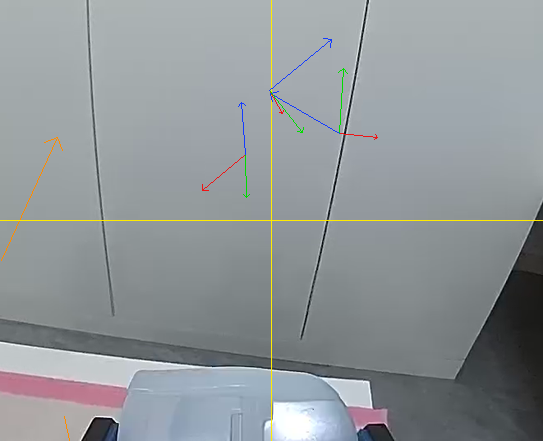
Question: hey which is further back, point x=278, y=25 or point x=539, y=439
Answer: point x=539, y=439

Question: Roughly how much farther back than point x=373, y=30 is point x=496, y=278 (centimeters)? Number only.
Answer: 26.3

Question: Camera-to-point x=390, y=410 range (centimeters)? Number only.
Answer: 116.0

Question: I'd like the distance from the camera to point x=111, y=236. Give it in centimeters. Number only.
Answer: 107.1

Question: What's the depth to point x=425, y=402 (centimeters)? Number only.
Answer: 118.9

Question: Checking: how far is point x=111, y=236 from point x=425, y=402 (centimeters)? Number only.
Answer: 86.9

